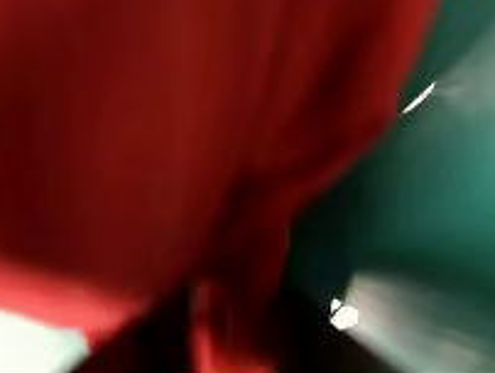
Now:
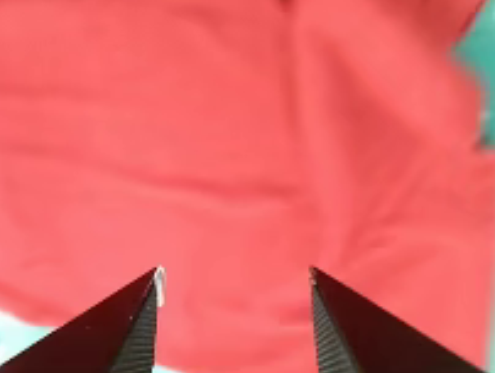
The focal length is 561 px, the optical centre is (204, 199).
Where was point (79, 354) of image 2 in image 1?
on the gripper
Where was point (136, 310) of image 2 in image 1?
on the gripper
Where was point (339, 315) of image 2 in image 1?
on the gripper
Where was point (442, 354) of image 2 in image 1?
on the gripper
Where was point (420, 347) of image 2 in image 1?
on the gripper
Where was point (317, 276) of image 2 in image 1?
on the gripper
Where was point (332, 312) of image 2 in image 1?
on the gripper
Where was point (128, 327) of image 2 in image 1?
on the gripper
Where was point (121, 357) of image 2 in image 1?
on the gripper
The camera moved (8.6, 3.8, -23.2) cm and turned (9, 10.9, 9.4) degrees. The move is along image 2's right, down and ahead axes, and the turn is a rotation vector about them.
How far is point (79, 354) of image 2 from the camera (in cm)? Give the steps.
In image 1: it moves with the camera, so can't triangulate
Depth ≈ 11.2 cm
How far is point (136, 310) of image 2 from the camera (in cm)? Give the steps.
In image 1: it moves with the camera, so can't triangulate
Depth ≈ 13.8 cm
